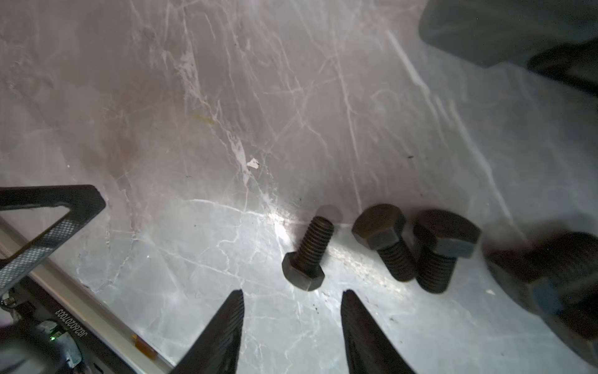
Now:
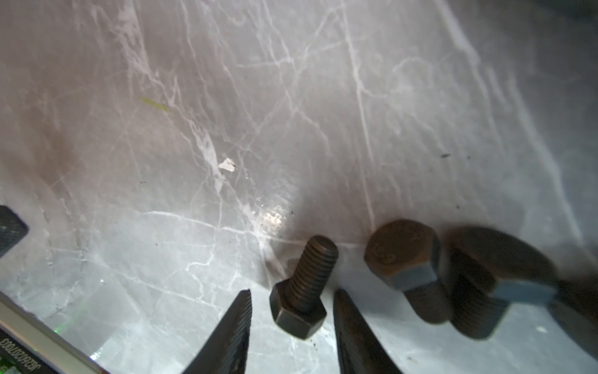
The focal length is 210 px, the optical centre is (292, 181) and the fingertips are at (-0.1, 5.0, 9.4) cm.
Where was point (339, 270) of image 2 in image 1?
[335, 245]
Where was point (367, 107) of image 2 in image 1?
[354, 122]
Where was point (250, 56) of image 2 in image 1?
[272, 86]
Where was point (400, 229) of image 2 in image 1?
[377, 209]
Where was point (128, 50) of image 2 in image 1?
[186, 80]
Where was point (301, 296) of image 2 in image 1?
[305, 259]
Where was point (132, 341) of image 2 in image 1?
[168, 309]
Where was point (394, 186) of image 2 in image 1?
[375, 179]
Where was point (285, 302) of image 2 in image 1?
[293, 264]
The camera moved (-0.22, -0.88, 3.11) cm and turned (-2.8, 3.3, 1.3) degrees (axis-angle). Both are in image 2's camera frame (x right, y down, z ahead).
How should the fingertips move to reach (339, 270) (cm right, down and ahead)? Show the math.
In image 1: (335, 245)
Lens distortion: small
With the camera's turn undone = (335, 245) rotated by (2.8, -3.3, -1.3) degrees = (323, 233)
Shift in y = 233 - 270 = -37 px
Pixels from centre = 233 - 181 = 52 px
Depth = (focal length * move down - pixels from centre * move ahead) / shift = (210 * (-0.88) - 52 * 3.11) / (-37) = (-184.8 - 161.72) / (-37) = -346.52 / (-37) = 9.4 cm
Right of the camera: about 2.1 cm
Down from the camera: about 3.8 cm
From the fingertips = (right, down, depth) - fingertips = (2.1, 3.8, 9.4) - (-0.1, 5.0, 9.4) = (2.2, -1.2, 0.0) cm
Would closing now pinch that exact spot? maybe
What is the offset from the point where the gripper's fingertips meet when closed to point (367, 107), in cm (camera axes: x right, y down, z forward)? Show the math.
In image 1: (354, 122)
Lens distortion: small
With the camera's turn undone = (354, 122) rotated by (2.8, -3.3, -1.3) degrees = (340, 110)
Shift in x = 340 - 367 = -27 px
Pixels from centre = 340 - 292 = 48 px
Depth = (focal length * move right - pixels from centre * move ahead) / shift = (210 * (-0.22) - 48 * 3.11) / (-27) = (-46.2 - 149.28) / (-27) = -195.48 / (-27) = 7.2 cm
Right of the camera = (x - centre x) * depth / focal length = (367 - 292) * 7.2 / 210 = 2.6 cm
Down from the camera = (y - centre y) * depth / focal length = (107 - 181) * 7.2 / 210 = -2.5 cm
From the fingertips = (right, down, depth) - fingertips = (2.6, -2.5, 7.2) - (-0.1, 5.0, 9.4) = (2.7, -7.5, -2.2) cm
Would closing now pinch that exact spot? no
